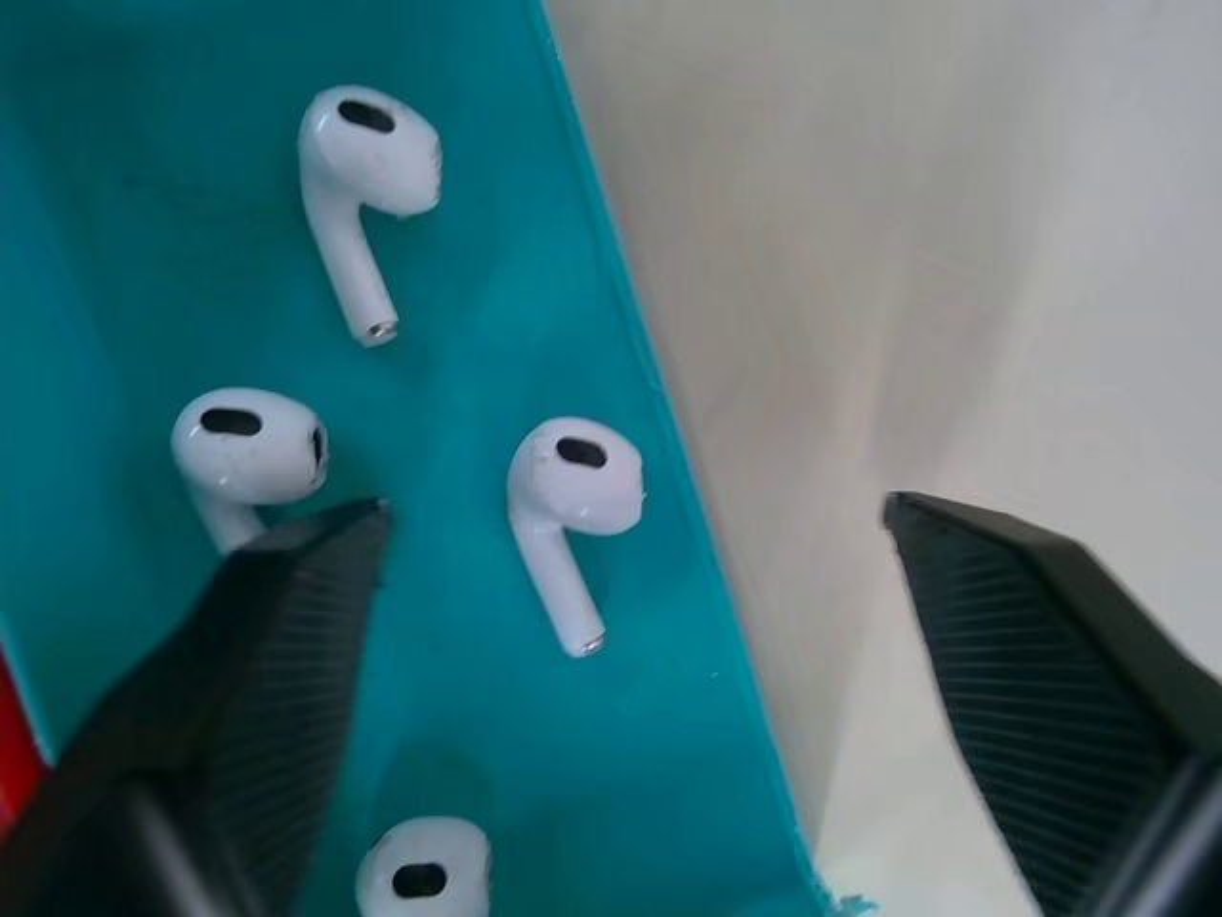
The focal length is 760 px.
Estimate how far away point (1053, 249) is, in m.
0.140
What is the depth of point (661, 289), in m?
0.135
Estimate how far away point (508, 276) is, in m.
0.121
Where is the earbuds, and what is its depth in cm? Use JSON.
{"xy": [568, 499], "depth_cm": 10.7}
